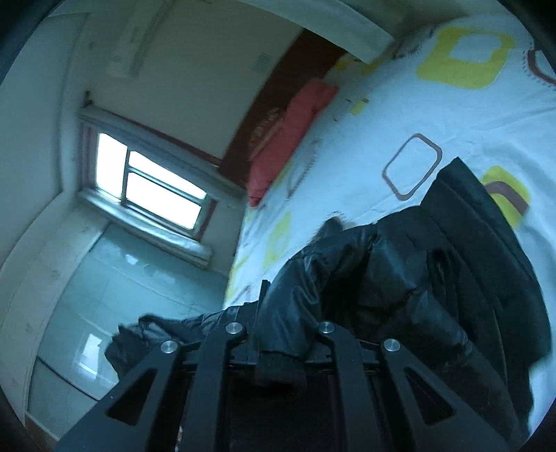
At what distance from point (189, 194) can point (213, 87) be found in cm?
115.4

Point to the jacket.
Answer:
[156,334]

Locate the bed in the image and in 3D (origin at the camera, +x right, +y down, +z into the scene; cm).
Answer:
[348, 156], at (16.5, -19.2, 47.7)

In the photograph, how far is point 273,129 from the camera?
3.810ft

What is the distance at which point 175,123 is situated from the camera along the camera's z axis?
4.978ft

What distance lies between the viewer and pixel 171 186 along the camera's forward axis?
2.04m

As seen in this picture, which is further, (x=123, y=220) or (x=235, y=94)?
(x=123, y=220)

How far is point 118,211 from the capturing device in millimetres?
2002

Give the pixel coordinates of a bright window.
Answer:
(149, 184)

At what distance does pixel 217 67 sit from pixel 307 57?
27.16 inches

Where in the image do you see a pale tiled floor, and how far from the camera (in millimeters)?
(122, 296), 1701 millimeters

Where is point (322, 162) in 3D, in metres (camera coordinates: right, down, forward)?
(0.129, -0.224, 0.622)

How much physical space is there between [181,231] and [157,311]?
3.188 feet

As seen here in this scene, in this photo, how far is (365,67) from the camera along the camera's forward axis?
626 mm

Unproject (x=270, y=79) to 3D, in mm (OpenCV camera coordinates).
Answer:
(-66, -1118, 1231)

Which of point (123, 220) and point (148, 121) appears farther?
point (123, 220)

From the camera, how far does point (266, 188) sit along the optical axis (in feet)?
4.14

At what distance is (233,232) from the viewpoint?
2.21m

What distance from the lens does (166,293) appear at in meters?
2.06

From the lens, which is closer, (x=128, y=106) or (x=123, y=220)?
(x=128, y=106)

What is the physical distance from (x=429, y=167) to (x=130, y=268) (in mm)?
2590
